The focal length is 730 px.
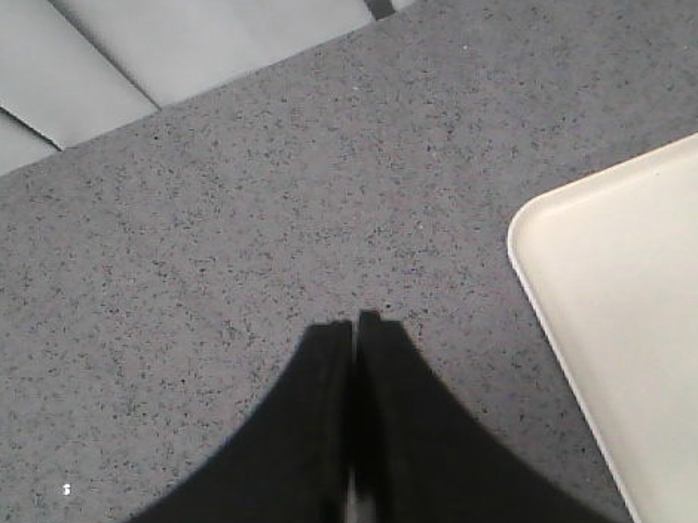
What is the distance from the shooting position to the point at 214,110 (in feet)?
1.89

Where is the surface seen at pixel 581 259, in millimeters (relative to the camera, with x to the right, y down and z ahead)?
(140, -2, 441)

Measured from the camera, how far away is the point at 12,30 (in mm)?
473

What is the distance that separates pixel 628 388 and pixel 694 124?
0.18 meters

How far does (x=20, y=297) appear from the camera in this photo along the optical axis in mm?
550

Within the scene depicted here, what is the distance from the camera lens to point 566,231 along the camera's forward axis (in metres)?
0.45

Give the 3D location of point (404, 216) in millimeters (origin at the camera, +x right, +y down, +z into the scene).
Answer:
(38, -31, 490)

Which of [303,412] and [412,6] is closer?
[303,412]

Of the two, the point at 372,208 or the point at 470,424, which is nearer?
the point at 470,424

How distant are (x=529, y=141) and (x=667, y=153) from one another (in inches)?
3.38

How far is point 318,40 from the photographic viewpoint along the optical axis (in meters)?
0.57

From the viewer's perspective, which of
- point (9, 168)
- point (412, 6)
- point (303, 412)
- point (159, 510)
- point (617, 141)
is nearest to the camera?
point (159, 510)

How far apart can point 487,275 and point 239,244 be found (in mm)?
176

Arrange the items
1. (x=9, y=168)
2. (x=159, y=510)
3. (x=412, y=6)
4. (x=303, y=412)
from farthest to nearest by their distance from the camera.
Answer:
(x=9, y=168)
(x=412, y=6)
(x=303, y=412)
(x=159, y=510)

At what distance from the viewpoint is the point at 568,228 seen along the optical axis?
45.1 cm

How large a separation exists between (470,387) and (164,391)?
0.20 metres

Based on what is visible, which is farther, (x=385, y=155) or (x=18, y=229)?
(x=18, y=229)

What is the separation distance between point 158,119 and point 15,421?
0.25 m

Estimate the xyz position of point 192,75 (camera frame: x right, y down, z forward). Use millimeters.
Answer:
(-126, -149, 575)

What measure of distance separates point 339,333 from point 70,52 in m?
0.47

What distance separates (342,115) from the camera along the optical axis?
1.770 ft

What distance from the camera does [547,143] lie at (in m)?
0.48

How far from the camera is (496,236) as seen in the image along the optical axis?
18.32 inches
